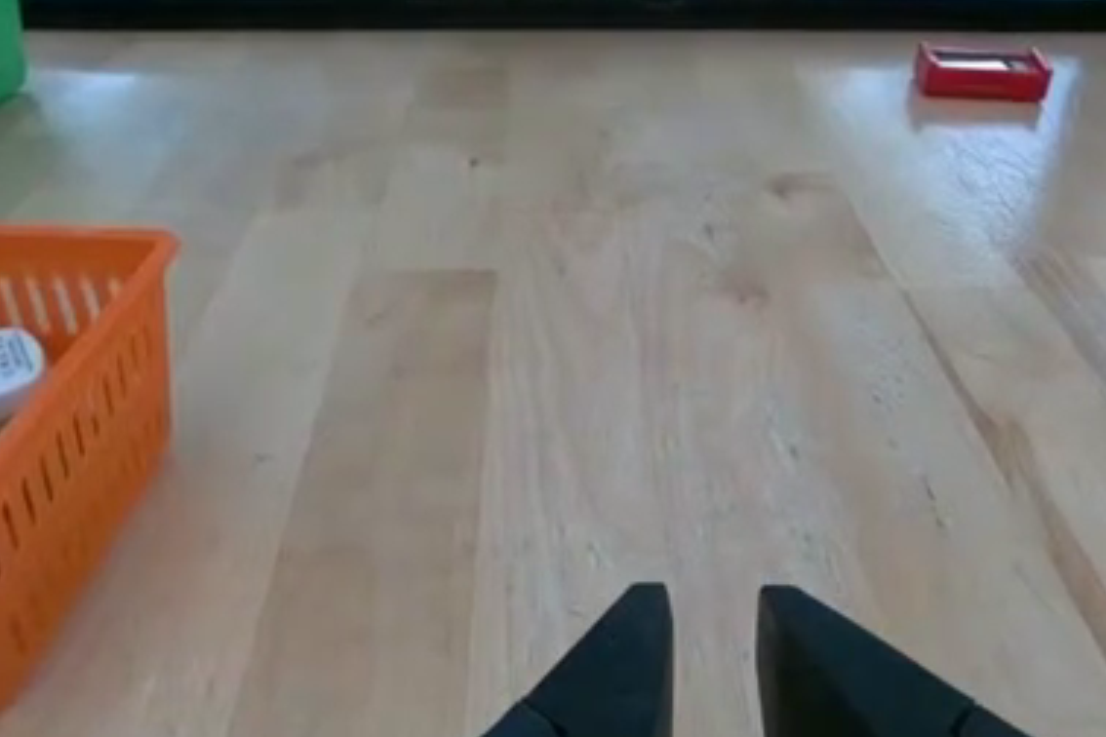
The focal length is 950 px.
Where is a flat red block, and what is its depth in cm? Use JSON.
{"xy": [984, 71], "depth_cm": 46.5}
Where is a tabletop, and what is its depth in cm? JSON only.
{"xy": [852, 355], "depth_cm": 29.4}
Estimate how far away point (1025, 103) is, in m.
0.47
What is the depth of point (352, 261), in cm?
33.3
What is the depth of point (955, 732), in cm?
7.0
